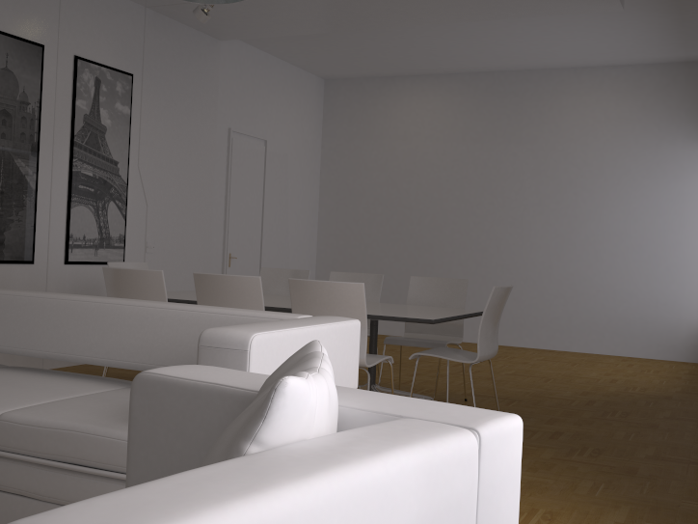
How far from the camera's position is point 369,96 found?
11.7 metres

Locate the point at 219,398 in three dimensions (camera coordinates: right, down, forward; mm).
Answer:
(-241, 253, 1587)

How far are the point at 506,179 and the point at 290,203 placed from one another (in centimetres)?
280

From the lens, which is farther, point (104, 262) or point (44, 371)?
point (104, 262)

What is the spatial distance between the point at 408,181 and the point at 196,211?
3513 millimetres

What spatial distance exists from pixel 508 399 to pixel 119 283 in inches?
125

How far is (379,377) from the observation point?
683 centimetres

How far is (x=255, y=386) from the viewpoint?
1.58 meters

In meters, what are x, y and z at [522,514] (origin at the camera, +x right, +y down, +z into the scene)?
(0.74, 1.08, 3.71)

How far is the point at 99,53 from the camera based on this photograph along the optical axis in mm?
7467

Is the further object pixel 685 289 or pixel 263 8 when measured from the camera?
pixel 685 289

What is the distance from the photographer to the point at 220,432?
62.3 inches

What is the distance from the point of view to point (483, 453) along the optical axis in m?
1.31

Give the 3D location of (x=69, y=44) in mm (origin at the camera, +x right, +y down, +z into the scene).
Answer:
(-2356, -1831, 7123)

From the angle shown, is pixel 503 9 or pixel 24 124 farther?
pixel 503 9

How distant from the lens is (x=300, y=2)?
7.67m

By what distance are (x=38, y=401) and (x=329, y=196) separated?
912 centimetres

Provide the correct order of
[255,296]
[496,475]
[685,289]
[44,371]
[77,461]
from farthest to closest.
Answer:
1. [685,289]
2. [255,296]
3. [44,371]
4. [77,461]
5. [496,475]

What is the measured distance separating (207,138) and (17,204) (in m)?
2.80

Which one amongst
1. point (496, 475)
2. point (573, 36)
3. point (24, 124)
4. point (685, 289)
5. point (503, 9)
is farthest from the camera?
point (685, 289)

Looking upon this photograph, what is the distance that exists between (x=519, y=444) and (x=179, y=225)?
24.9 ft

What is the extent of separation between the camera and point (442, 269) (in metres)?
11.3

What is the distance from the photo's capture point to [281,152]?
1095 cm
